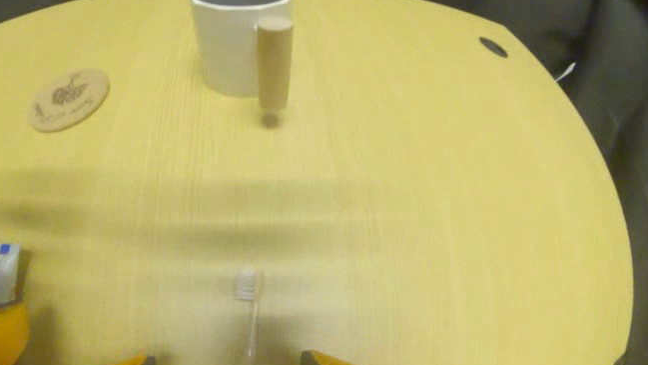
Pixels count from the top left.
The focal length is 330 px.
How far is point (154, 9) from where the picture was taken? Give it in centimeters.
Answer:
34.2 cm, roughly.
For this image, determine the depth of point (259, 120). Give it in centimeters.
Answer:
Looks like 25.7 cm.
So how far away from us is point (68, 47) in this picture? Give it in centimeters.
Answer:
Its depth is about 27.7 cm.
